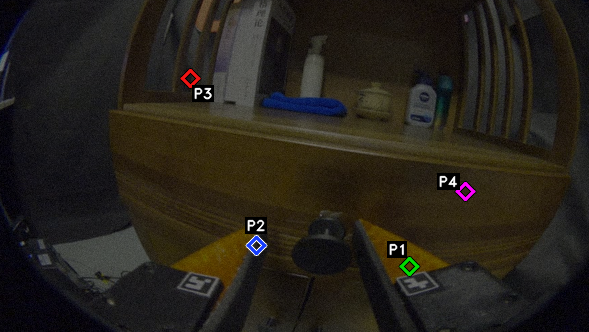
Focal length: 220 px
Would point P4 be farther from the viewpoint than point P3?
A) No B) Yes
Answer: A
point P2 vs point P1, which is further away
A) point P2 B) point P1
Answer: A
